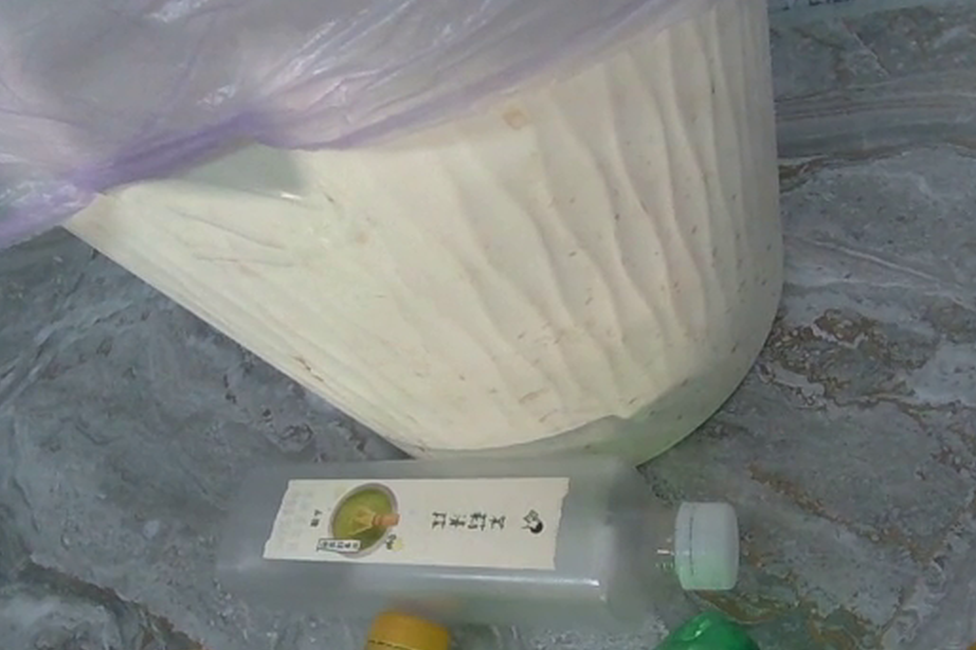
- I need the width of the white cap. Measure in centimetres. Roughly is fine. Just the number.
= 2
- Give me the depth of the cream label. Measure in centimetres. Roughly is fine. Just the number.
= 27
